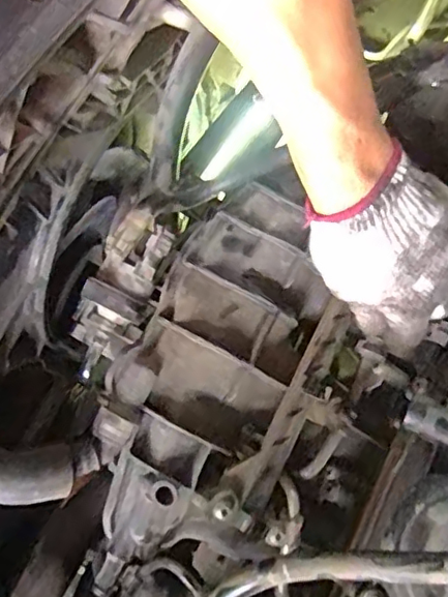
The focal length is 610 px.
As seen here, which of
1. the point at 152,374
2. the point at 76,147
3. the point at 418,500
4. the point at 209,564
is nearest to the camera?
the point at 418,500

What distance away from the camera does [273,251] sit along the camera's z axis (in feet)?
1.437

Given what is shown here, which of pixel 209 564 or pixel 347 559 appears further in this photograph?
pixel 209 564

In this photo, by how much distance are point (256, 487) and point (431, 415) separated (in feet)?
0.407

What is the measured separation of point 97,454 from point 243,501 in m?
0.100

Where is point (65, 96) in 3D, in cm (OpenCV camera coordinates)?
(-11.9, -15.1, 44.4)

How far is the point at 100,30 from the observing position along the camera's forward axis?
451mm

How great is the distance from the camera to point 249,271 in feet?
1.430

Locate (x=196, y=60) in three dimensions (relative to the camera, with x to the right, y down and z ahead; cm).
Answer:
(-2.2, -18.7, 46.4)

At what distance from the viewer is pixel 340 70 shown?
1.005 ft

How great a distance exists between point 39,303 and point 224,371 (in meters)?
0.240

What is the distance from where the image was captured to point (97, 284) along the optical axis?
0.391 metres

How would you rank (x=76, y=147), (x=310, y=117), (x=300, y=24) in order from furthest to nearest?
1. (x=76, y=147)
2. (x=310, y=117)
3. (x=300, y=24)

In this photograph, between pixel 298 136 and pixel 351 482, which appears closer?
pixel 298 136

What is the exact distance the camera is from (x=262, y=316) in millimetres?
431

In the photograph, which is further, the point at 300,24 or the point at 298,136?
the point at 298,136

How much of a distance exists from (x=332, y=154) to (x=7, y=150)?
0.765ft

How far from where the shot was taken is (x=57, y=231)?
1.796 feet

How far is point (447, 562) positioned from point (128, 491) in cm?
20.1

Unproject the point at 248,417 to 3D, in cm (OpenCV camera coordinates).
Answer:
(1.7, 8.3, 44.0)

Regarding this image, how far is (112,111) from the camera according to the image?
488 millimetres

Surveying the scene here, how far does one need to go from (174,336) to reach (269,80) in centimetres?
18.7

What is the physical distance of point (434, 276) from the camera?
36.9cm
